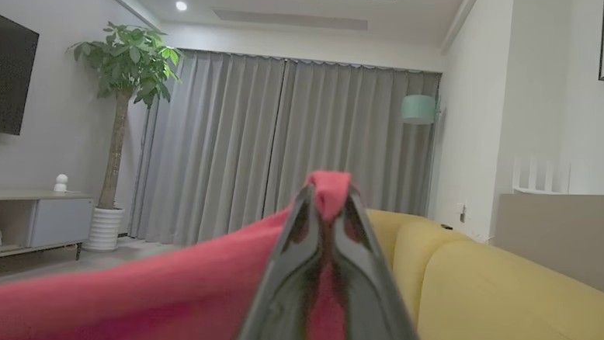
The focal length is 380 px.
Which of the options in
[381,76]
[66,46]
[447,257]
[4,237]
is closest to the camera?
[447,257]

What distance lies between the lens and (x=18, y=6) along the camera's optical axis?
2554mm

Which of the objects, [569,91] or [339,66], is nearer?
[569,91]

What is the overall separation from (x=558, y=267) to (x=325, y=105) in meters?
2.92

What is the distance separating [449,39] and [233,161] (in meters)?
2.34

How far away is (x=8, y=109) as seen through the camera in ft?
8.17

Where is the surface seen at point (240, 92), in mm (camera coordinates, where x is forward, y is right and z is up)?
(3940, -626, 789)

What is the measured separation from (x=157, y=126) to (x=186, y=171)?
57.9 centimetres

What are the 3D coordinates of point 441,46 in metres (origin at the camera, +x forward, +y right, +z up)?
(3.603, 1.345, 1.189)

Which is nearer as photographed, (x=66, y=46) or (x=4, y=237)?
(x=4, y=237)

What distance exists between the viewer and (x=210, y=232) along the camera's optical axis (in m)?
3.78

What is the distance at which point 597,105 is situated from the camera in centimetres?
139.5

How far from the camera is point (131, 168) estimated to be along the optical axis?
3948mm

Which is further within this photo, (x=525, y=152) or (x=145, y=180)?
(x=145, y=180)

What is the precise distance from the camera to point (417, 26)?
3.33 meters

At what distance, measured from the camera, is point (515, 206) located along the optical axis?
148.2 centimetres

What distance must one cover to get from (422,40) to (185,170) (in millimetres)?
2668

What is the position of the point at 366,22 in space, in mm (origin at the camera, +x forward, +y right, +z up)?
(3411, 579, 1337)

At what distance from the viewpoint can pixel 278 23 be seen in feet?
12.26

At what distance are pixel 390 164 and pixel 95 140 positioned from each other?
2.65 metres

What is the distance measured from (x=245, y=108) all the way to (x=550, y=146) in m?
2.88

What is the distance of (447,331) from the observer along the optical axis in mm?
1015

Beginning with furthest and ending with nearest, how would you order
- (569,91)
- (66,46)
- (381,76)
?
(381,76), (66,46), (569,91)
